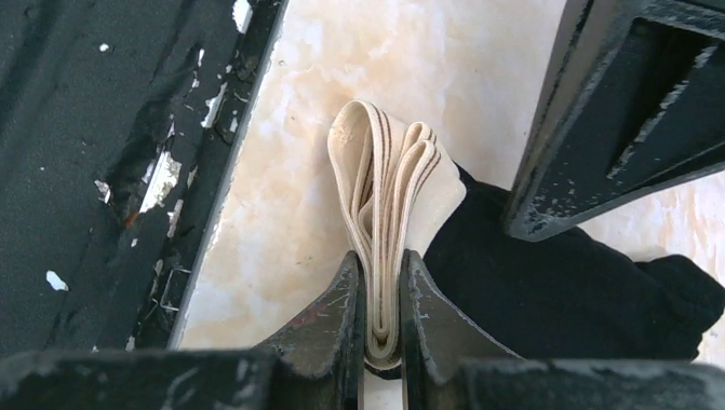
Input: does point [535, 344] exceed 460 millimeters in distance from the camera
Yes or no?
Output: No.
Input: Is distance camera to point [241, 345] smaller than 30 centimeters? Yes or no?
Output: Yes.
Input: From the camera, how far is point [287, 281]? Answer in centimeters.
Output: Around 15.7 centimeters.
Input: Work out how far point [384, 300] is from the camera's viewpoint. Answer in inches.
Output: Around 5.2 inches.
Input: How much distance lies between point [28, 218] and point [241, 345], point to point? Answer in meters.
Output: Around 0.067 meters.
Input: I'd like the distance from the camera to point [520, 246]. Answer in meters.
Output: Around 0.199 meters.
